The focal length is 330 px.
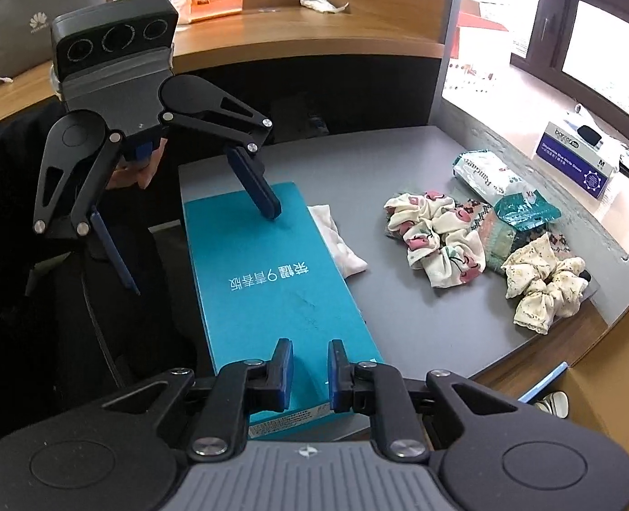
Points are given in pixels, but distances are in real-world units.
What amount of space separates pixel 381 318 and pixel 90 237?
234mm

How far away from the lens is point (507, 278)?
0.319 m

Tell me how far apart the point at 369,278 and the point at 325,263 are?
115 millimetres

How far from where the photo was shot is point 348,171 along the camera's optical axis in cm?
44.1

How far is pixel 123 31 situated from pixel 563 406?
45.0cm

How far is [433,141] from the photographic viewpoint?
521 mm

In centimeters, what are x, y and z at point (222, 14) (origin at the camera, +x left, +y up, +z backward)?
(20.8, 55.8, -61.1)

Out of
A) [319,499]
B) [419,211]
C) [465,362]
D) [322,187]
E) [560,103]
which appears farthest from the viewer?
[560,103]

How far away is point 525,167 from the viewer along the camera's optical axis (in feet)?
1.420

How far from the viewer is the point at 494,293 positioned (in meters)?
0.307

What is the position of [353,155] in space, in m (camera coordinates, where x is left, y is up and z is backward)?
(-0.056, 0.144, -0.469)

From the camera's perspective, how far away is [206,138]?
216 millimetres

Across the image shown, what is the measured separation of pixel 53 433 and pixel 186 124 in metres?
0.207

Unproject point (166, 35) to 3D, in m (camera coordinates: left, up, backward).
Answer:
(0.099, 0.151, -0.177)

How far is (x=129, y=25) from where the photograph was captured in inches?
5.86

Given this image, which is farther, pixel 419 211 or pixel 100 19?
pixel 419 211

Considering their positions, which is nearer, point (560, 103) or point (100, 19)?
point (100, 19)

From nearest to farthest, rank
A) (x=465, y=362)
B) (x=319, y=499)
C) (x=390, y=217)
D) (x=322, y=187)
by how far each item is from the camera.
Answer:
1. (x=319, y=499)
2. (x=465, y=362)
3. (x=390, y=217)
4. (x=322, y=187)

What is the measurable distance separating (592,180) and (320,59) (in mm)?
438

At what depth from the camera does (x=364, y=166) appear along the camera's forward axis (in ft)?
1.480

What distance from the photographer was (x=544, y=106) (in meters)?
0.675

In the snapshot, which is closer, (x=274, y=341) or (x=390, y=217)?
(x=274, y=341)

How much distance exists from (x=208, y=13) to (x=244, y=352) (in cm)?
74.5
